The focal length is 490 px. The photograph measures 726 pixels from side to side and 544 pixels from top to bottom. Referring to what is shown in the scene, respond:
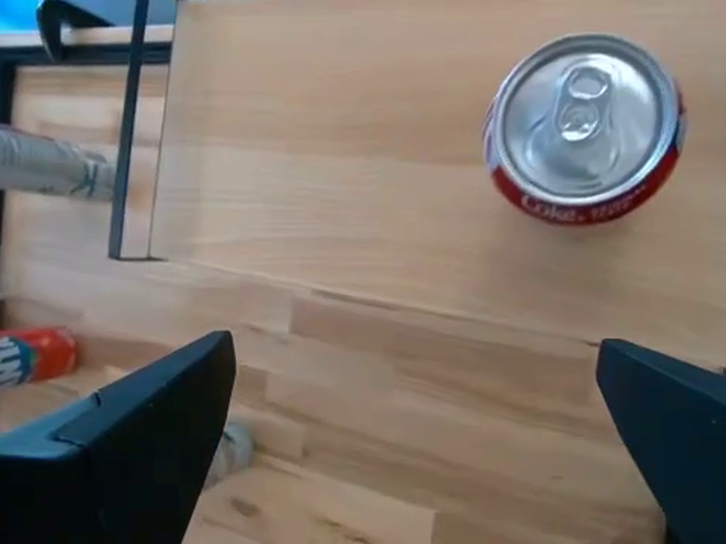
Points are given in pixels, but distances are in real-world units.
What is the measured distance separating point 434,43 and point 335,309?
27.0cm

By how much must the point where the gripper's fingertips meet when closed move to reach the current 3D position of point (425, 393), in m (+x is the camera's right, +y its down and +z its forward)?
(0.043, 0.093, 0.340)

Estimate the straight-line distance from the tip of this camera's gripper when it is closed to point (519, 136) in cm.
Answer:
8.9

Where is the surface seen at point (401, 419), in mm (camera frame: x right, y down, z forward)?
(37, 138, 458)

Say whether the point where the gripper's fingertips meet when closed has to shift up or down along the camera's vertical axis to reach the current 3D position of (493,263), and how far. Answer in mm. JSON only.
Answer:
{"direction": "up", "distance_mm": 23}

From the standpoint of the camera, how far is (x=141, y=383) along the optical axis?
0.080 m

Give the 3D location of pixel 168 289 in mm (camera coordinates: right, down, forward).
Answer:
(-222, 20, 569)

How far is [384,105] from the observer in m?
0.305

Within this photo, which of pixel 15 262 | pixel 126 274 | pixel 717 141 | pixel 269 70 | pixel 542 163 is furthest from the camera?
pixel 15 262

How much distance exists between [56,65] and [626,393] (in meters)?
0.762

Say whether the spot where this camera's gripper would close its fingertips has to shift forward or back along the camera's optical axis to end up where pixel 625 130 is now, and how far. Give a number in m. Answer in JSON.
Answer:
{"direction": "forward", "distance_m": 0.039}

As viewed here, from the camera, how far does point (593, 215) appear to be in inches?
6.18

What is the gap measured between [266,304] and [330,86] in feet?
0.861

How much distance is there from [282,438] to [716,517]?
18.83 inches

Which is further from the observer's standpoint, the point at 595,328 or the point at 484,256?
the point at 484,256

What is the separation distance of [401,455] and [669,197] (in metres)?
0.324

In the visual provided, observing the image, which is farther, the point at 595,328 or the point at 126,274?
the point at 126,274

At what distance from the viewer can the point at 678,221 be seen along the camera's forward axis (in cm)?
24.2

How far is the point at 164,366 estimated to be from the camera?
0.087 meters

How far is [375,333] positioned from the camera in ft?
1.535

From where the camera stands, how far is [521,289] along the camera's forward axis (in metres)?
0.274

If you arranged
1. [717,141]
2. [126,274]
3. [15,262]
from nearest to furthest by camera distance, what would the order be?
[717,141] < [126,274] < [15,262]

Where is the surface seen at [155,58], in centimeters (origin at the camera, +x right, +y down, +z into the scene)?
(-23.5, -24.2, 55.9)

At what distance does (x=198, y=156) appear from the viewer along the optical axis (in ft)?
1.195

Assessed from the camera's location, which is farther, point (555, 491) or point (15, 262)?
point (15, 262)

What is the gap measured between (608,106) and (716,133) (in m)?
0.134

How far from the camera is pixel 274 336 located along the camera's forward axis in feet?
1.684
